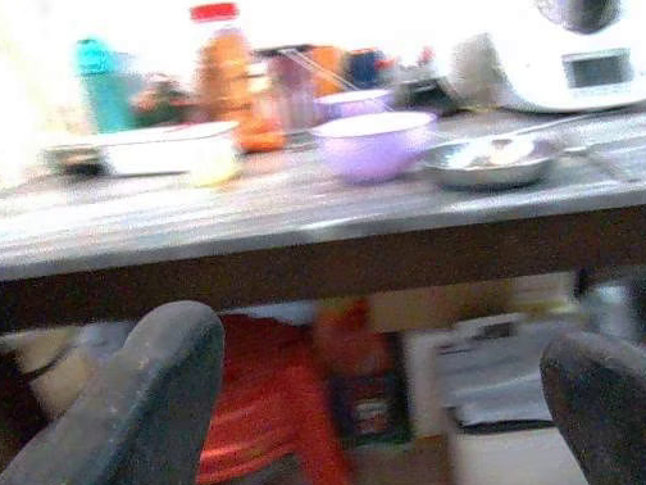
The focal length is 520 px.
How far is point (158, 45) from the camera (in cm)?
103.1
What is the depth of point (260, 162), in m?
0.81
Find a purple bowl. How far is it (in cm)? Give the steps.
Position in the image: (367, 146)
Endpoints: (321, 153), (430, 142)
Span in pixels = √((430 - 321)² + (153 - 142)²) = 110 px
Real span ≈ 12.6 cm
Distance = focal length · real span / span in pixels = 520 · 12.6 / 110 = 59.6 cm
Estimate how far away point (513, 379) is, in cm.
95.4
